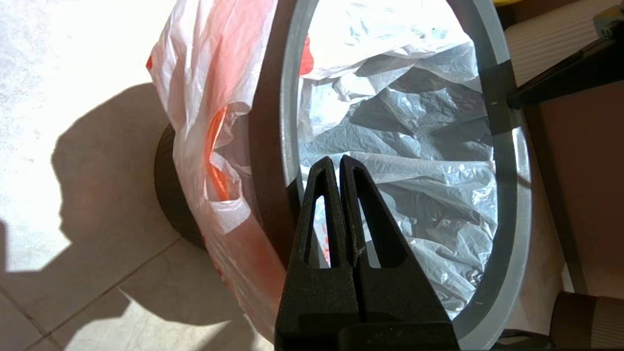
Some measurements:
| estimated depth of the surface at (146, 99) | 35.6 centimetres |
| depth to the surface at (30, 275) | 28.5 centimetres |
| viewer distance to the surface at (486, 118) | 27.6 centimetres |
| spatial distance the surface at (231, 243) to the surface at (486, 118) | 24.4 centimetres |
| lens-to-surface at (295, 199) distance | 11.6 centimetres |
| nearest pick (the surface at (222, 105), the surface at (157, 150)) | the surface at (222, 105) |
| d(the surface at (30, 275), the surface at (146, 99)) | 19.8 centimetres |
